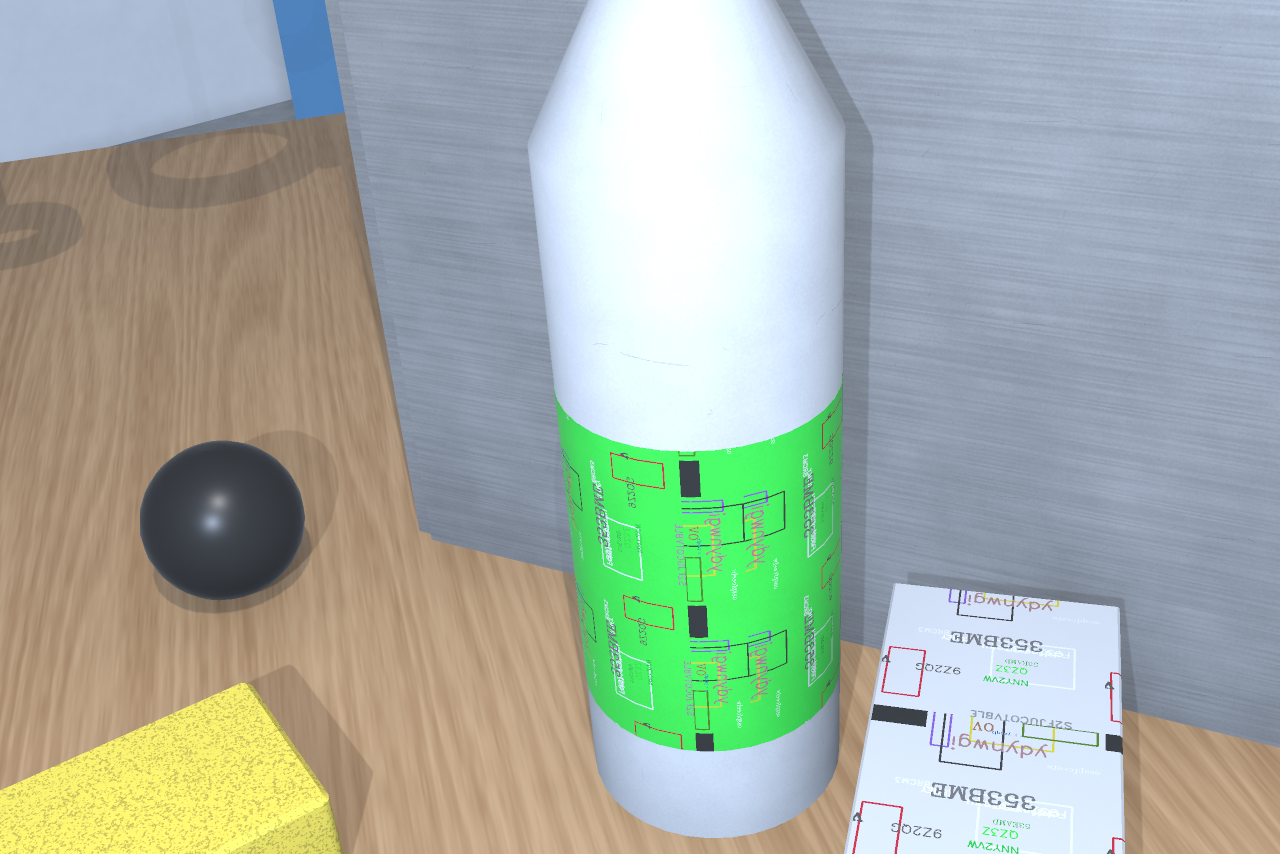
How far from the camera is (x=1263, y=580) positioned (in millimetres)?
476

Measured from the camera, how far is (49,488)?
70.2 cm

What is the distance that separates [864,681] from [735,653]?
4.71 inches

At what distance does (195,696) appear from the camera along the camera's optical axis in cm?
56.6

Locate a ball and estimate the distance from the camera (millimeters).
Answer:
(222, 520), 577 millimeters

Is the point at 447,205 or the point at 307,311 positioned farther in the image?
the point at 307,311

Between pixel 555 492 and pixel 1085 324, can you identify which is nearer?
pixel 1085 324

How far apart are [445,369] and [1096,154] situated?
27.3 cm

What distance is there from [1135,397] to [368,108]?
0.953ft

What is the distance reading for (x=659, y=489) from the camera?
41.6 centimetres

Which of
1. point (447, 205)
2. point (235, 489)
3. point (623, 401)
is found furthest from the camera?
point (235, 489)

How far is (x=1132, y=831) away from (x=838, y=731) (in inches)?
3.99

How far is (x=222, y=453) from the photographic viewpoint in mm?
592

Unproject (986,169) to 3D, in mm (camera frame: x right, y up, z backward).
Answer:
(106, 79, -446)

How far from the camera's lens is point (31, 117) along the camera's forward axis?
350.2 cm

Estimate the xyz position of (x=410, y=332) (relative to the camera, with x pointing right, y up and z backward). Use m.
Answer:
(-0.093, 0.038, -0.587)

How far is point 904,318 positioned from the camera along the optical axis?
485mm

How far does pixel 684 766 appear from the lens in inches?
18.61
